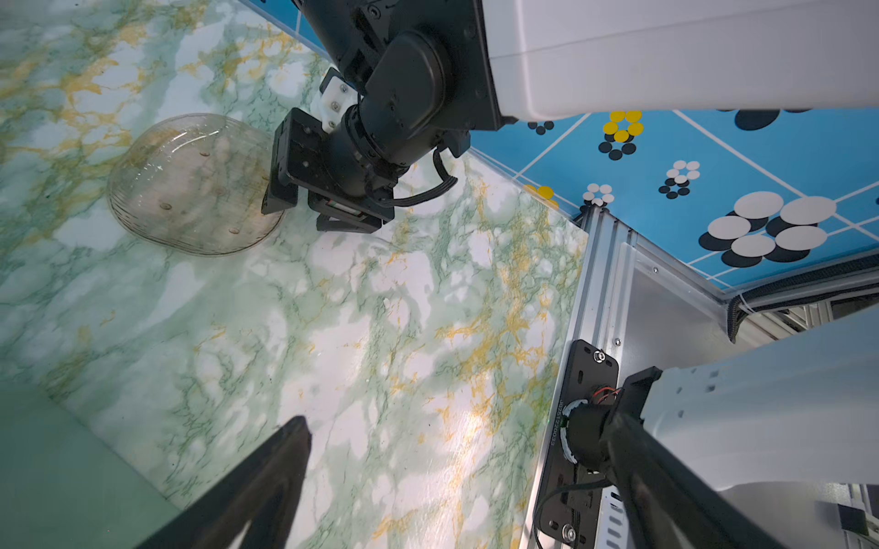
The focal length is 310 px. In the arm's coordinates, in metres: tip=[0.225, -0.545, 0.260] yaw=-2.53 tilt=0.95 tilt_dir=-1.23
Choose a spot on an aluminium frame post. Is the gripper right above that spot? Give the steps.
Aluminium frame post: at (604, 266)
Going straight down, the gripper lands at: (368, 416)
Offset right in the picture ≈ 0.330 m
Offset up in the picture ≈ 0.190 m
Picture right, in the arm's axes = (cos(yaw), sin(yaw)) = (cos(-2.53), sin(-2.53)) = (-0.819, -0.574)
Picture up, in the arm's axes = (-sin(yaw), cos(yaw)) = (0.574, -0.819)
Move = offset right · picture right + offset up · picture up = 0.330 · (-0.819, -0.574) + 0.190 · (0.574, -0.819) = (-0.161, -0.345) m
Goal = tip + move = (0.225, -0.545) + (-0.161, -0.345) = (0.064, -0.890) m
Distance to move = √((-0.161)² + (-0.345)²) = 0.381 m
Lined up (within 0.02 m)? 0.381 ≥ 0.02, so no
